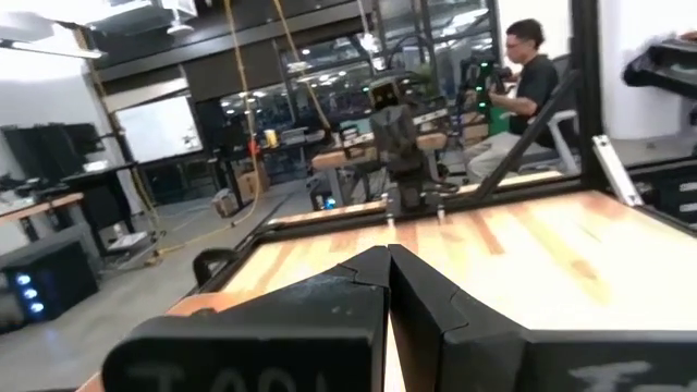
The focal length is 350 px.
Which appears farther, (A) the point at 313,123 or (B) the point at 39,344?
(A) the point at 313,123

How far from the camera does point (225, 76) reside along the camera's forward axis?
4.679 m

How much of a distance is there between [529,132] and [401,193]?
285 mm

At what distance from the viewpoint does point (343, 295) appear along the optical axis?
6.8 cm

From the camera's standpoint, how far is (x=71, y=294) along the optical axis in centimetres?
303.7

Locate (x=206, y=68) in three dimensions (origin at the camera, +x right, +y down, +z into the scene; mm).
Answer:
(-1934, -1748, 4659)

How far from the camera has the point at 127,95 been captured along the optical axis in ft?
15.573

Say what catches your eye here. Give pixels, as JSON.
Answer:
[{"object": "person", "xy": [533, 88]}]

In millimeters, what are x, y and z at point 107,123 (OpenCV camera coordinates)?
(-3244, -1009, 4632)

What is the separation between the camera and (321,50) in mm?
4673

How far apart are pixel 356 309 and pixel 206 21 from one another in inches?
214.86

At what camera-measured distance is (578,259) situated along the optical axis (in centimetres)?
48.1

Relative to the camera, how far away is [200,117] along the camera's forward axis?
4762mm

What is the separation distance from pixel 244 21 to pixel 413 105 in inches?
188.36

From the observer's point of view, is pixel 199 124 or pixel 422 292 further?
pixel 199 124

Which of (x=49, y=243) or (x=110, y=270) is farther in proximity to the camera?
(x=110, y=270)

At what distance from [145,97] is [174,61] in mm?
640

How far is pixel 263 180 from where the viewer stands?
494.0 centimetres
